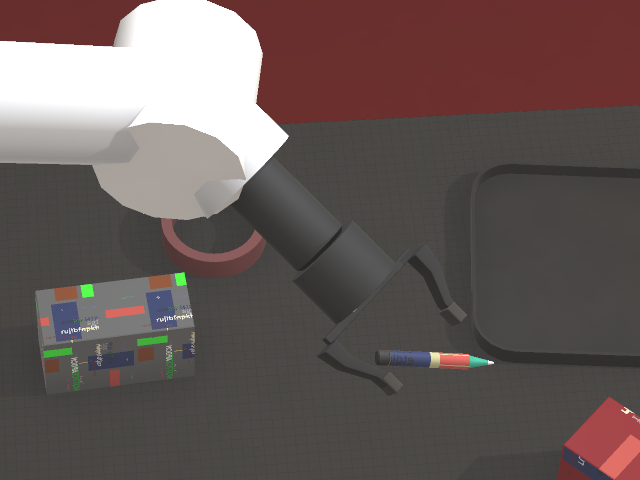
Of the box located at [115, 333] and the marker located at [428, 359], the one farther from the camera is the box.
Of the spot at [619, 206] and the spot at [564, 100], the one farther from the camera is the spot at [564, 100].
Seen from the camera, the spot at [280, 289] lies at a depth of 8 ft.
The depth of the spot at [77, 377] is 8 ft.
